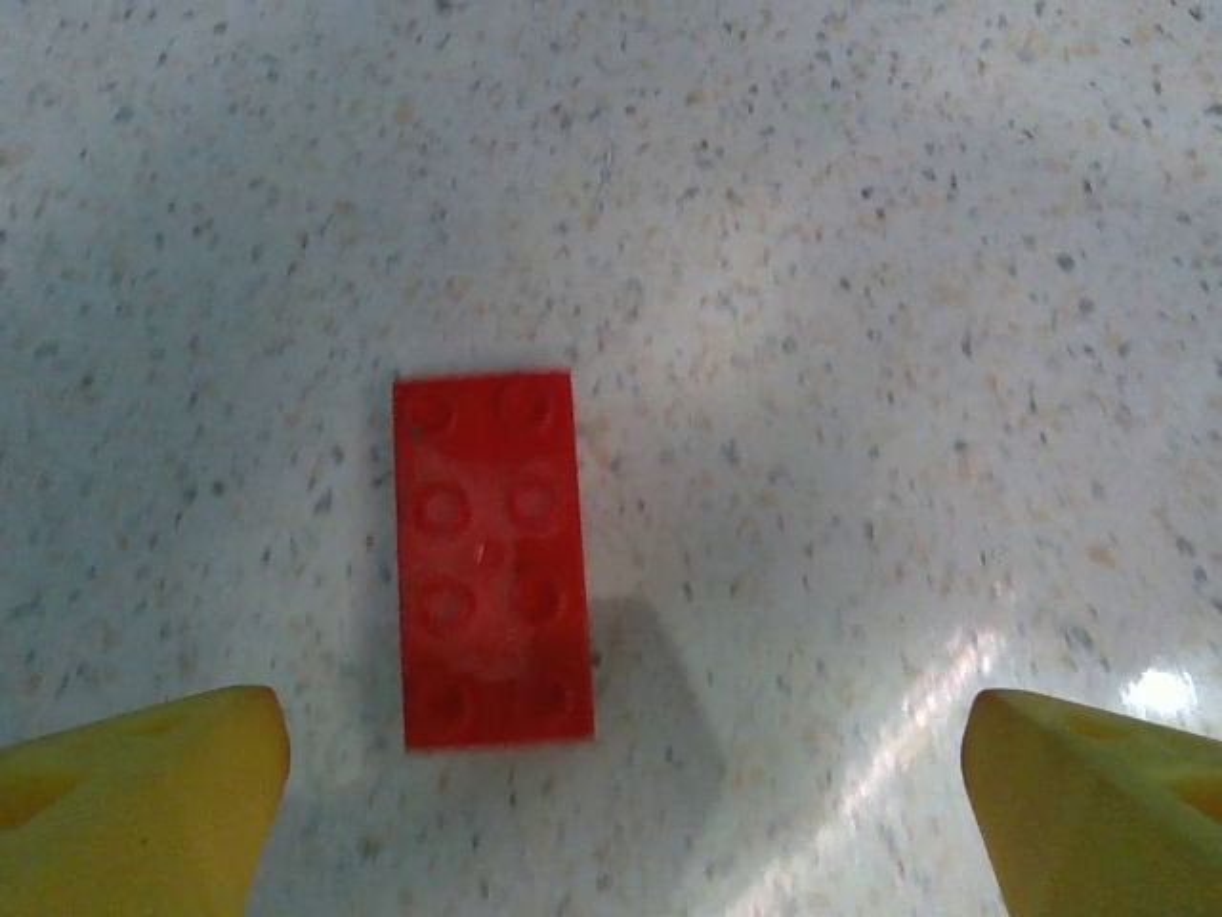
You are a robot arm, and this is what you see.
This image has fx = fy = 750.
the red lego length	6.2 centimeters
distance camera to the red lego	12.5 centimeters
object width the red lego	3.1 centimeters
